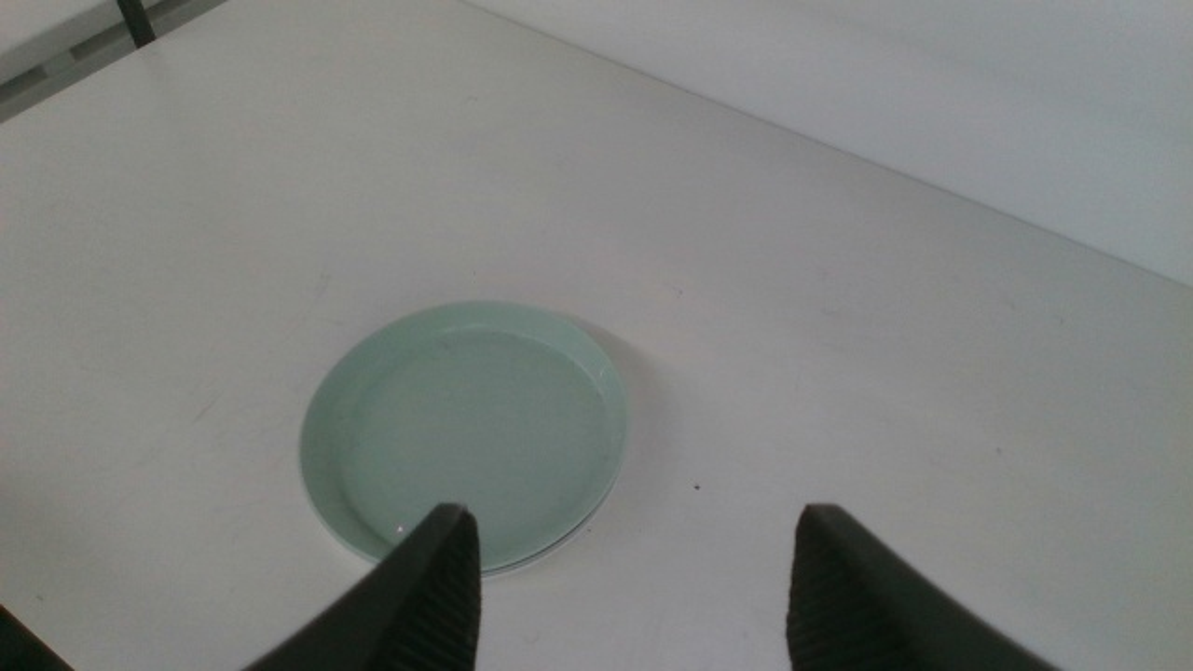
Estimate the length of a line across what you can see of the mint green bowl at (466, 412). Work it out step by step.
Physical size ≈ 18.6 cm
Opposite edges: (305, 416), (622, 452)
Size in pixels = √((622 − 305)² + (452 − 416)²) = 319 px
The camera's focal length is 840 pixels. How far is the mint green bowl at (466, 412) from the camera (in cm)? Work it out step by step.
Distance from the camera = focal length × physical size ÷ size in pixels = 840 × 18.6 ÷ 319 = 49.0 cm
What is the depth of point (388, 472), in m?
0.49
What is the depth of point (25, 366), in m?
0.55
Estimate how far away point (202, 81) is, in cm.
73.1
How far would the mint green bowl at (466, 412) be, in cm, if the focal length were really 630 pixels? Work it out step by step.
Distance from the camera = focal length × physical size ÷ size in pixels = 630 × 18.6 ÷ 319 = 36.7 cm
